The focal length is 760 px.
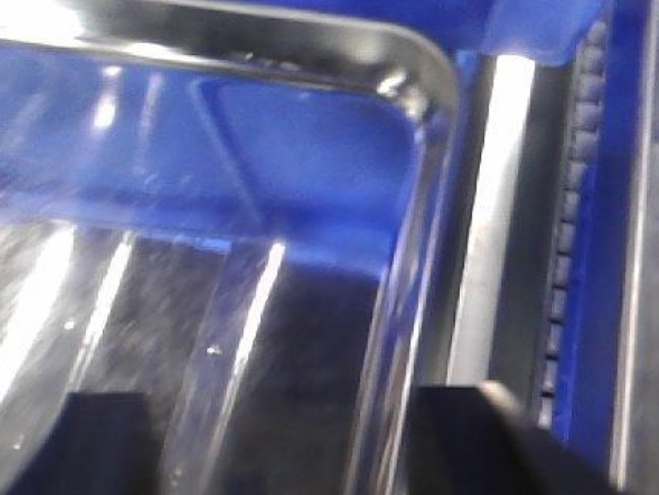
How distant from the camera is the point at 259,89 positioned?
0.27 m

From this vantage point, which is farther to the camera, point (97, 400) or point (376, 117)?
point (376, 117)

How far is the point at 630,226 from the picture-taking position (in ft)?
0.76

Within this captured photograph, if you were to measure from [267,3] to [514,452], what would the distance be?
0.18 meters

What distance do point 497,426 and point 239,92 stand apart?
0.19 m

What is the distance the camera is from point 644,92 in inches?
9.85

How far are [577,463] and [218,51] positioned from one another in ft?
0.64

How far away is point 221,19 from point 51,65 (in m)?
0.07

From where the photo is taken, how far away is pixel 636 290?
8.69 inches

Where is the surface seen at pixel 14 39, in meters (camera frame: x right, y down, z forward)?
(-0.115, -0.076, 0.268)

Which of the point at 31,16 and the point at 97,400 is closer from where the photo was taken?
the point at 97,400

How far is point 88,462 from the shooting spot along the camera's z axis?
0.318 feet

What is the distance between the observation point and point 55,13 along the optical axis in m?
0.25

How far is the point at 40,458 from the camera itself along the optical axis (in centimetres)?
9.8

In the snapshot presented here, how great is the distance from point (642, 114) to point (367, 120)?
0.282ft

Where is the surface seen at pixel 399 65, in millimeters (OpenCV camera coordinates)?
(22, -58, 245)

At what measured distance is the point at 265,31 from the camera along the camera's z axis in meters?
0.25

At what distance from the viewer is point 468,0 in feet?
0.78

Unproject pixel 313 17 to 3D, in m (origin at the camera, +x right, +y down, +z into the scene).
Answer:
(-0.005, -0.074, 0.244)

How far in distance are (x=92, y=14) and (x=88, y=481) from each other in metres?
0.19
